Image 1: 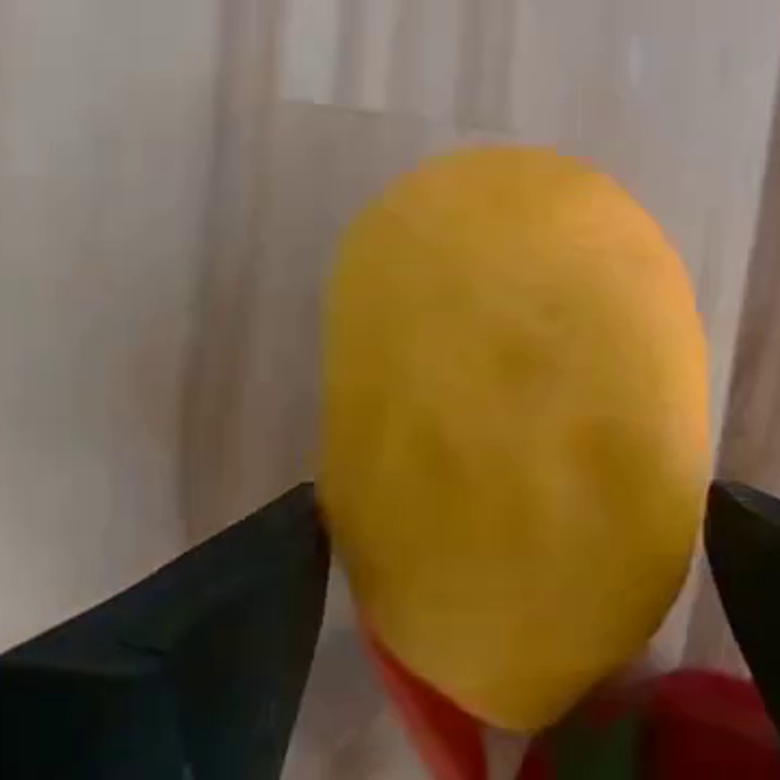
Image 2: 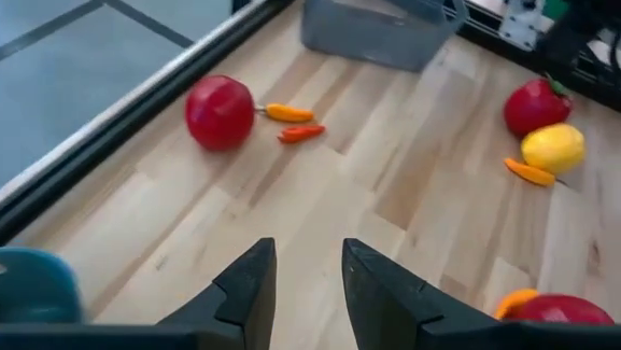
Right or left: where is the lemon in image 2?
right
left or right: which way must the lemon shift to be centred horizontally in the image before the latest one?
left
